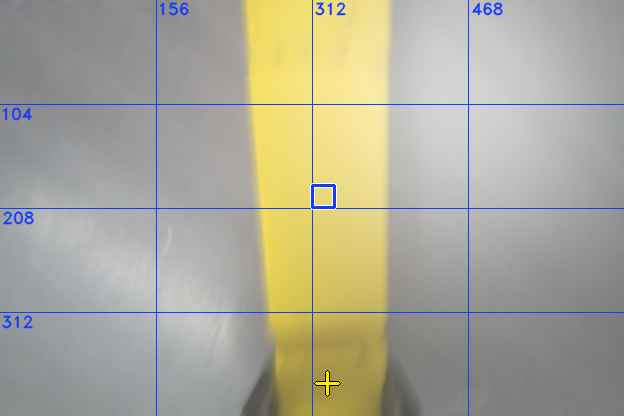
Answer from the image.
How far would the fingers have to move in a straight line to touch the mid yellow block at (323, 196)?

5.7 centimetres from the fingertips.

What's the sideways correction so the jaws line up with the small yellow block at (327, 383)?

Probably 0.3 centimetres left.

